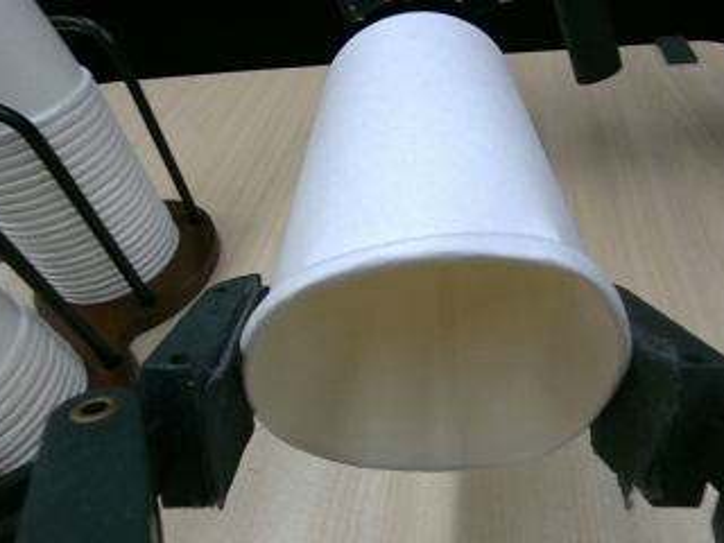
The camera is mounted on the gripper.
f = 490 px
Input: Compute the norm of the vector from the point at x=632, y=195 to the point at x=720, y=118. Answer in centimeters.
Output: 10.3 centimeters
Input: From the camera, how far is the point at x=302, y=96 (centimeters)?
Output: 40.9 centimeters
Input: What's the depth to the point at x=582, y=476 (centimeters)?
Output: 17.7 centimeters
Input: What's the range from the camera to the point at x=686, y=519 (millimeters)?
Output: 162 millimeters
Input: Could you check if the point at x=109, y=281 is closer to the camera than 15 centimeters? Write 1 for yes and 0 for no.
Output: 0
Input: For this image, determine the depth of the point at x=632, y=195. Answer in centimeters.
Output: 27.4 centimeters
